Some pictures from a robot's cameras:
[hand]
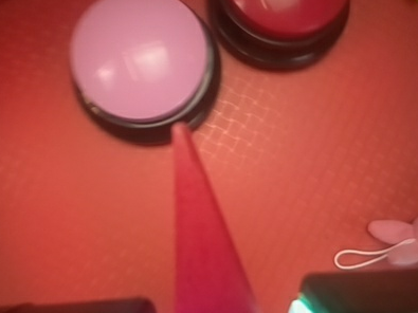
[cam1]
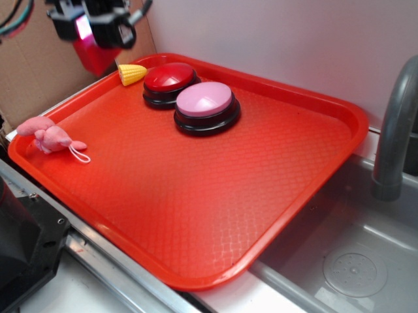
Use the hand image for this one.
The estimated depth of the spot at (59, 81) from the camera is 216 millimeters.
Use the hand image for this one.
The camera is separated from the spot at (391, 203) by 210 millimeters.
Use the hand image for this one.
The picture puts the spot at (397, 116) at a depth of 216 millimeters.
